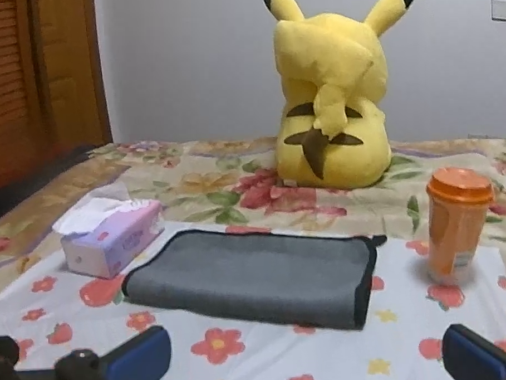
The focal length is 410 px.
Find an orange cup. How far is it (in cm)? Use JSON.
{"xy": [460, 194], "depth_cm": 44.1}
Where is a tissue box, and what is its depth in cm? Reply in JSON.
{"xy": [101, 252], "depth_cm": 51.2}
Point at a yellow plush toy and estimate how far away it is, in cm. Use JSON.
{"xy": [329, 58], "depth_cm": 71.0}
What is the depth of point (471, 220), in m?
0.449
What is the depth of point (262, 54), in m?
1.728
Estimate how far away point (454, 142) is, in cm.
102.0
